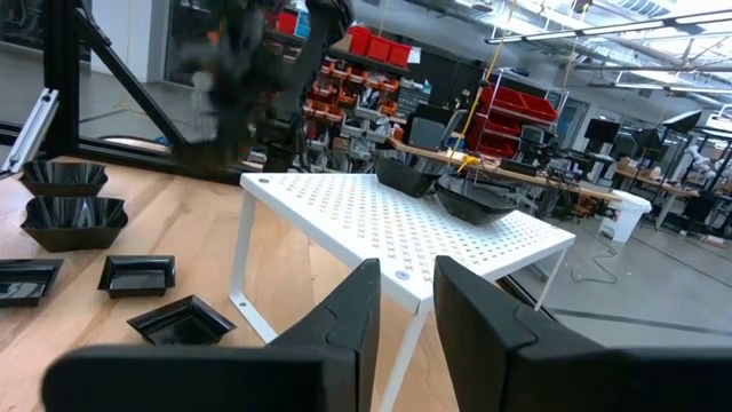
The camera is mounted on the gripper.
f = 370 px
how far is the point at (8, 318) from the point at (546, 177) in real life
About 294.4cm.

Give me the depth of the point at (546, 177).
About 273.2cm.

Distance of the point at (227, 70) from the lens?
About 44.5cm.

